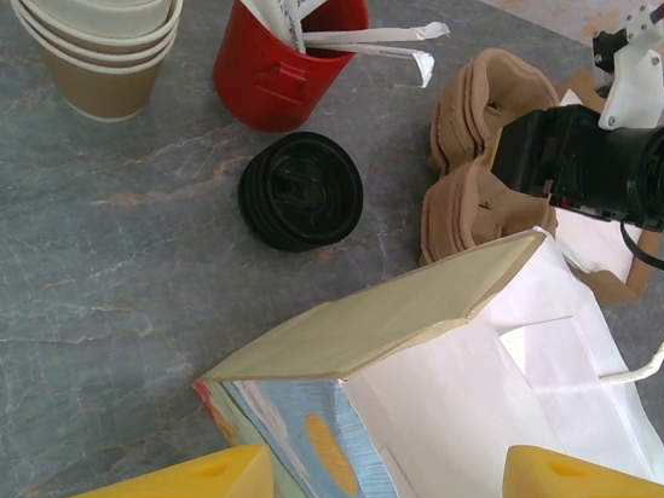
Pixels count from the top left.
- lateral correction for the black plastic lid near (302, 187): left 6.9 cm
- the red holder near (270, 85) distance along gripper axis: 31.5 cm
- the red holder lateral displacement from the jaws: left 8.9 cm
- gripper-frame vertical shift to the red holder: up 5.7 cm
